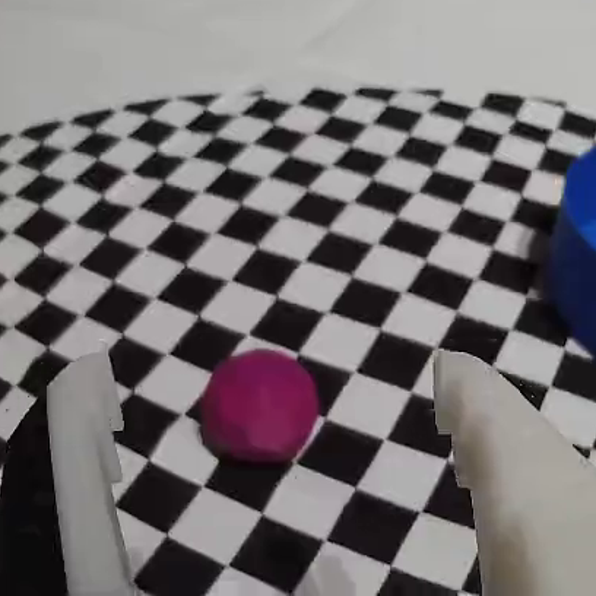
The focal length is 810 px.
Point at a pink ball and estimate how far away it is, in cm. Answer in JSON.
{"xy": [259, 406], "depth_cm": 21.2}
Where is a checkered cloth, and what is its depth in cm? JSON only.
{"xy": [360, 230], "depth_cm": 31.5}
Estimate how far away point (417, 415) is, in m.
0.244
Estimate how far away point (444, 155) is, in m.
0.358
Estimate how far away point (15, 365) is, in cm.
25.7
